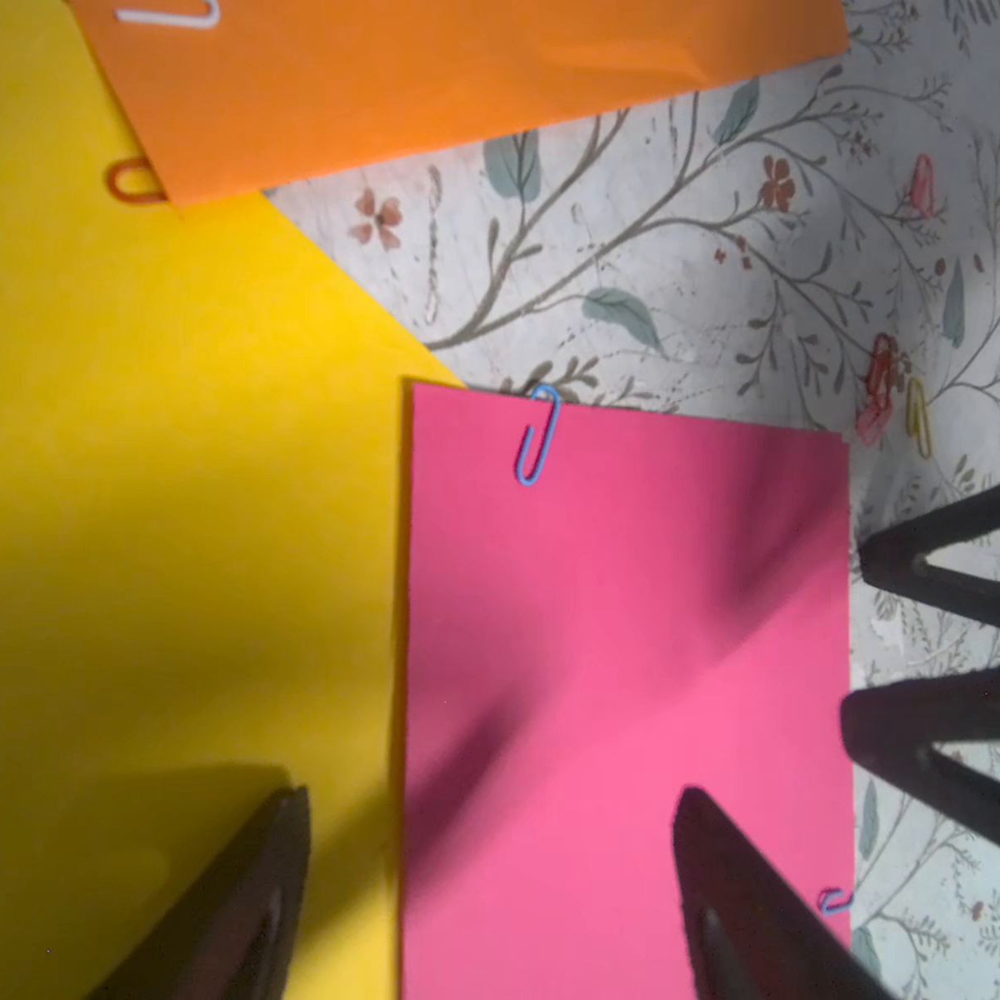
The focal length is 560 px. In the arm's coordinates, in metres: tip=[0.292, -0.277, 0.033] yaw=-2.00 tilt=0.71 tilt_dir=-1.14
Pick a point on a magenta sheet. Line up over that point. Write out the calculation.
Magenta sheet: pixel (621, 648)
Where the gripper would land: (441, 776)
Offset right in the image ≈ 0.046 m
Offset up in the image ≈ 0.019 m
Image right, in the arm's axes = (cos(yaw), sin(yaw)) = (cos(-2.00), sin(-2.00)) = (-0.416, -0.909)
Image up, in the arm's axes = (-sin(yaw), cos(yaw)) = (0.909, -0.416)
Move = offset right * image right + offset up * image up = 0.046 * (-0.416, -0.909) + 0.019 * (0.909, -0.416) = (-0.002, -0.050) m
New position = tip + move = (0.292, -0.277) + (-0.002, -0.050) = (0.290, -0.327) m
Distance to move = sqrt((-0.002)^2 + (-0.050)^2) = 0.050 m
Lined up already (within 0.02 m)? 0.050 >= 0.02, so no
